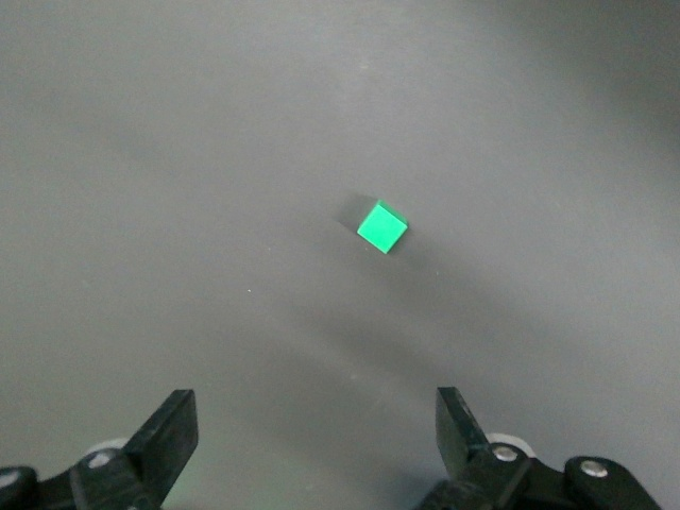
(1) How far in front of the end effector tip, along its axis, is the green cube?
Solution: Estimated 10.2 inches.
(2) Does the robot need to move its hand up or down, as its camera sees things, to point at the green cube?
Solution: Up, as the camera sees it.
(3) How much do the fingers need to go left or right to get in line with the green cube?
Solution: Estimate: 2.0 inches right.
